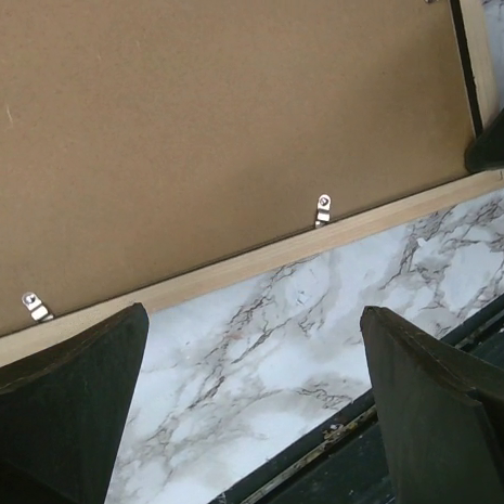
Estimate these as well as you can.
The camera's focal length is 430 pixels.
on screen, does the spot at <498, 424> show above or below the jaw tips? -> below
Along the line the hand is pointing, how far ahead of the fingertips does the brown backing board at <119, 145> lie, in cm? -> 12.4 cm
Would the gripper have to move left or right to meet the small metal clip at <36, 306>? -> left
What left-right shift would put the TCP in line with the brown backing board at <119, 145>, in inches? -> 3.2 in left
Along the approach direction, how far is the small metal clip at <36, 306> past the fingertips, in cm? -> 5.6 cm
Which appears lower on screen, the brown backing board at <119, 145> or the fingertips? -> the fingertips
